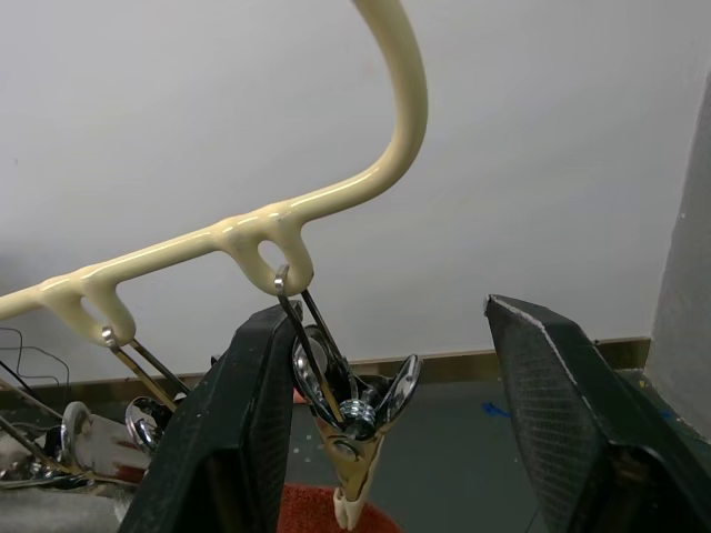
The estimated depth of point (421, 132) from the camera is 7.5 cm.
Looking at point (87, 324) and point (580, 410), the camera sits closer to point (580, 410).
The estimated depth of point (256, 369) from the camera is 7.2 cm.
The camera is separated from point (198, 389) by 7.1 cm.
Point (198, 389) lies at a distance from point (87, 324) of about 5.2 cm.
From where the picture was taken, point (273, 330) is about 8.3 cm away.
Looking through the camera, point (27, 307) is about 10.4 cm away.
